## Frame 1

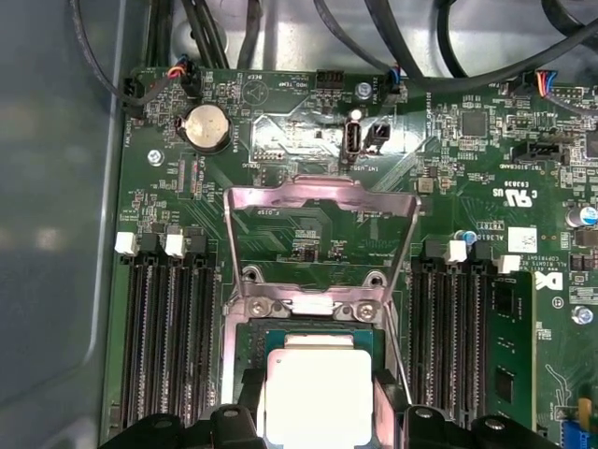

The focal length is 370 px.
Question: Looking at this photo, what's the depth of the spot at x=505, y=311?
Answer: 0.148 m

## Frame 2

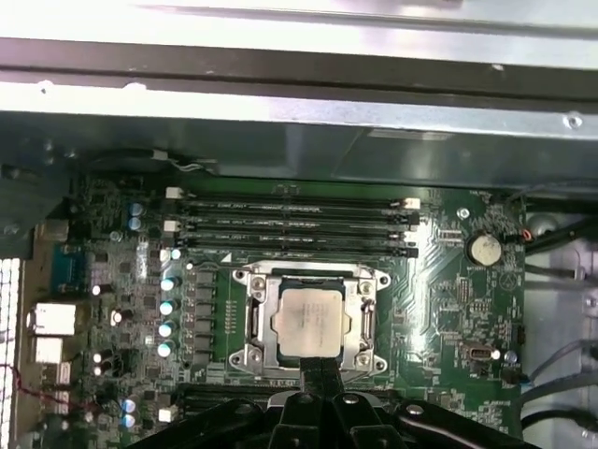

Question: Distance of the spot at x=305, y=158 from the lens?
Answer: 0.184 m

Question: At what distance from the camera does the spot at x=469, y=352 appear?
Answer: 0.233 m

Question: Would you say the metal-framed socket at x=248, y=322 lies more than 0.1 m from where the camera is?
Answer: yep

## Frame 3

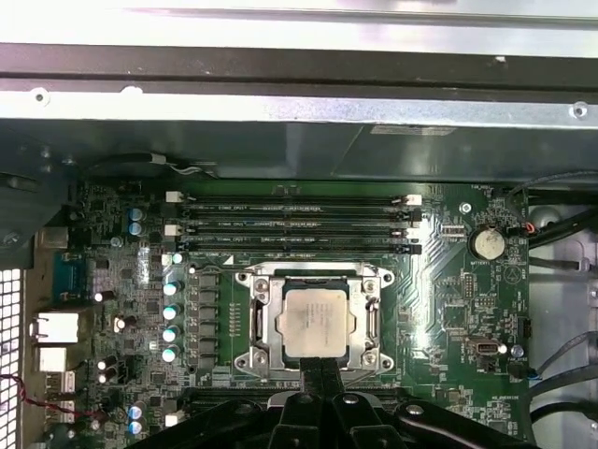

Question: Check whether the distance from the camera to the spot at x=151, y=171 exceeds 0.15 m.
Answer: yep

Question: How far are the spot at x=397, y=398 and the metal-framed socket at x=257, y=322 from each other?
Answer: 0.102 m

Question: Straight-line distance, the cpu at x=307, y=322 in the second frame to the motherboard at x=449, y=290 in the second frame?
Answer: 0.097 m

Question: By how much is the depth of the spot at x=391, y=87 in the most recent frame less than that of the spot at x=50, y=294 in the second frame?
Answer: 0.130 m

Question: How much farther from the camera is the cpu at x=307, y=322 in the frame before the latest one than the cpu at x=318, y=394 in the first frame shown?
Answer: 0.087 m

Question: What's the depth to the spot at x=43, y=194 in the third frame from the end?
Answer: 0.124 m

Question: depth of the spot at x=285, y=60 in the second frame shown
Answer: 0.094 m

